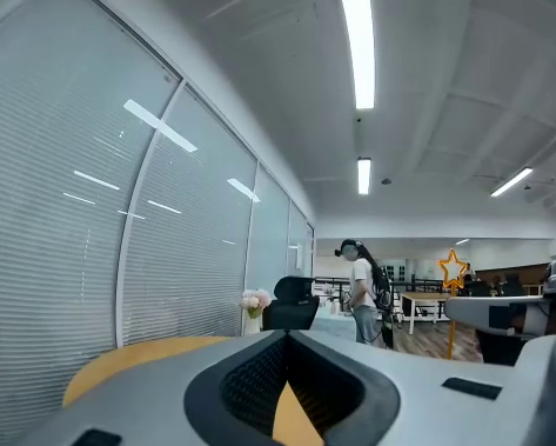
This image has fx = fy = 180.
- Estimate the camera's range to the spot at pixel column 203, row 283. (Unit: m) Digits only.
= 1.18
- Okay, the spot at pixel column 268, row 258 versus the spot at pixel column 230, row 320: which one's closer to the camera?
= spot at pixel column 230, row 320
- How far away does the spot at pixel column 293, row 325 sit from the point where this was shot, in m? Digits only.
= 1.13
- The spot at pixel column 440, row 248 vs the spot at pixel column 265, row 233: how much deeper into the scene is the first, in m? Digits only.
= 2.29
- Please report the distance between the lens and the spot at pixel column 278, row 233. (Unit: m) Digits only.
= 2.42
